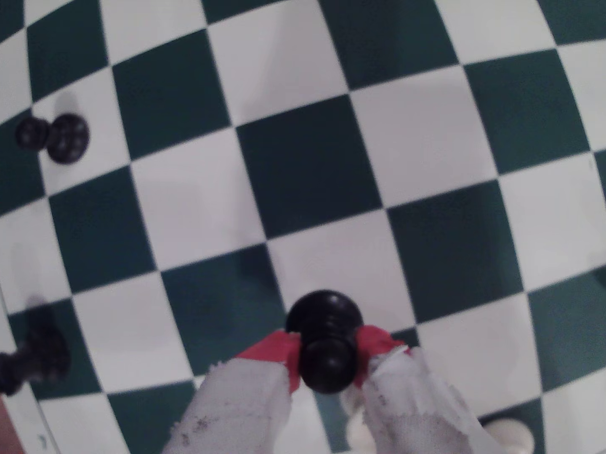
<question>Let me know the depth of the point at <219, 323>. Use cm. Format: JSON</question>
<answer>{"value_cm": 16.2}</answer>
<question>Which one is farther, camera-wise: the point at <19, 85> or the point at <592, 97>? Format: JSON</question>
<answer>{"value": "point at <19, 85>"}</answer>
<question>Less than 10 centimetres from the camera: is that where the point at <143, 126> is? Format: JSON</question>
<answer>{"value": false}</answer>
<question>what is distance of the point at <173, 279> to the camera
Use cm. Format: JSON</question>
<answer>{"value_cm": 16.3}</answer>
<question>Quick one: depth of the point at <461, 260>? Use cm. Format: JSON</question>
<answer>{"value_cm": 15.3}</answer>
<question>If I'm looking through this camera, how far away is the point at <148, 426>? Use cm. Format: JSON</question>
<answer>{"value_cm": 16.7}</answer>
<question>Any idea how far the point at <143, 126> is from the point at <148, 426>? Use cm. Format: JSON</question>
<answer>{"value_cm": 10.5}</answer>
